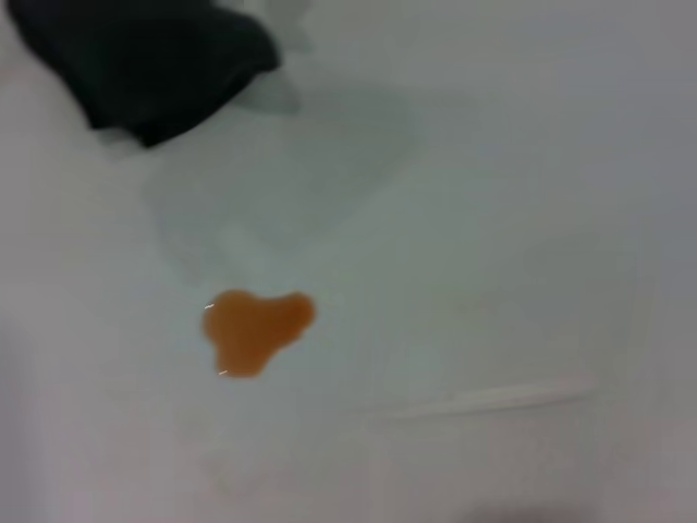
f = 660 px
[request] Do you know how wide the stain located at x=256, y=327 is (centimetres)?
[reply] 3.9
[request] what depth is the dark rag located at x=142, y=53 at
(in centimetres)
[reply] 28.8
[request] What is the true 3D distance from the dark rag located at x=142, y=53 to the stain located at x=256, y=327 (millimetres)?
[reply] 129
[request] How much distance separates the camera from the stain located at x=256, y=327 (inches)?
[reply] 10.5
